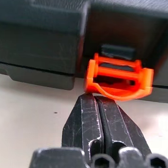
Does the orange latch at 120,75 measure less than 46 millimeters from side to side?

yes

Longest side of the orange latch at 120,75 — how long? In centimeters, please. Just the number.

3

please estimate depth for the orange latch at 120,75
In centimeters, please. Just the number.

8

